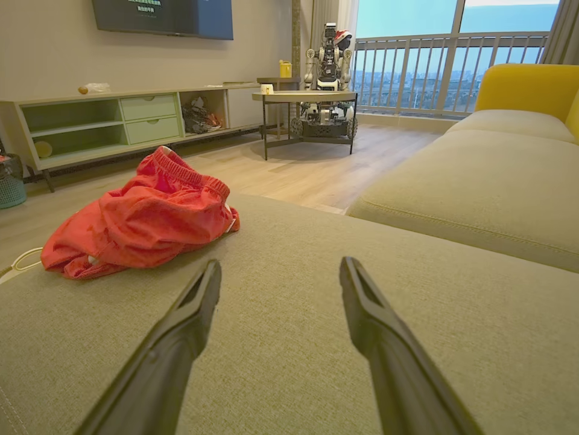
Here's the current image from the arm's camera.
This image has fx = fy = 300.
The depth of the garment at (145, 220) is 0.33 metres.
The z-distance from the camera to the small table at (306, 97) is 2.20 metres.
The distance of the small table at (306, 97) from the garment at (145, 220) is about 2.08 metres.
Pixel (370, 16) lies at roughly 3.81 metres from the camera.
Straight-line distance, pixel (69, 394) to pixel (156, 35): 2.77 metres.
